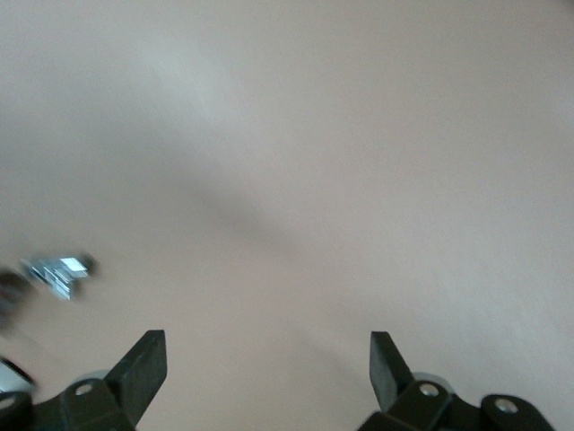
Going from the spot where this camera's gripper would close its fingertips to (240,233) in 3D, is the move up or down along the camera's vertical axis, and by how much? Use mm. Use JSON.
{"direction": "up", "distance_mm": 49}

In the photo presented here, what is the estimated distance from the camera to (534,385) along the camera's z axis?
1.015 ft

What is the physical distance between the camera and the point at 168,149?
13.12 inches

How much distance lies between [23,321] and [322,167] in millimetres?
338

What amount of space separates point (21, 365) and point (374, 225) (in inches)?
14.97

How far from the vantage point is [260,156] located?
0.33 m

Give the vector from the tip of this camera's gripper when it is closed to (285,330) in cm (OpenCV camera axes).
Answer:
(0.6, 4.3, 16.3)

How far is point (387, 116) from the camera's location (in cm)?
31.5

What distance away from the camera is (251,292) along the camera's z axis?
12.98 inches

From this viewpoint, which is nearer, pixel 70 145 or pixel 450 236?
pixel 450 236

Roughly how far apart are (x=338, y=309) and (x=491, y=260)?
144 mm

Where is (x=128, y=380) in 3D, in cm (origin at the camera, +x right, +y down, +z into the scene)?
(-5.4, 5.4, 11.7)

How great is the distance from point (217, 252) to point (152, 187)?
0.296ft

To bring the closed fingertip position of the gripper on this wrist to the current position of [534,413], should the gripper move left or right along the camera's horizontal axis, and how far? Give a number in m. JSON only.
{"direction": "right", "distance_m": 0.077}

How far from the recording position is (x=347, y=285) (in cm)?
32.2

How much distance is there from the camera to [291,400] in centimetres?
32.9

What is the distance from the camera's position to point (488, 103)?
307 millimetres

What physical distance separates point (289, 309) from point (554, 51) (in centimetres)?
32.8

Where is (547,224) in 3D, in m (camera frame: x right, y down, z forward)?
(0.228, 0.004, 0.305)

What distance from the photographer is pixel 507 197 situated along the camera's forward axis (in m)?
0.31

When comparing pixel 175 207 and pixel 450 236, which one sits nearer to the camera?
pixel 450 236

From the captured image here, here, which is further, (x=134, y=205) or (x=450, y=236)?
(x=134, y=205)

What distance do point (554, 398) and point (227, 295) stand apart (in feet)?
1.01

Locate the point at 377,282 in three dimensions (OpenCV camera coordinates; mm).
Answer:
(80, 58, 319)

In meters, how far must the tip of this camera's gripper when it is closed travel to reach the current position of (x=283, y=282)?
0.16
